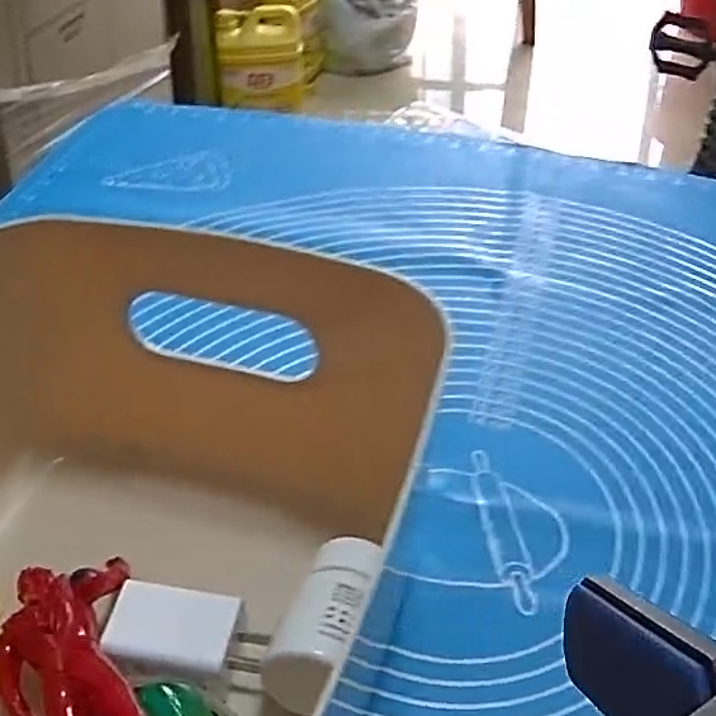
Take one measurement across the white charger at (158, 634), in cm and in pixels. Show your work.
True size: about 4.6 cm
Edges: (104, 625), (232, 647)
Size in pixels = sqrt((232 - 104)^2 + (647 - 625)^2) = 130 px
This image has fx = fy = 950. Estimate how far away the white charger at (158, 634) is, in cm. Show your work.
Depth = focal length * true size / size in pixels = 950 * 4.6 / 130 = 33.6 cm
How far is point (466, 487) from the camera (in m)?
0.402
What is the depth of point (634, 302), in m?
0.493
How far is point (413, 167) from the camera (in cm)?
61.5
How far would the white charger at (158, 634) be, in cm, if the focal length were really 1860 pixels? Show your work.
Depth = focal length * true size / size in pixels = 1860 * 4.6 / 130 = 65.8 cm
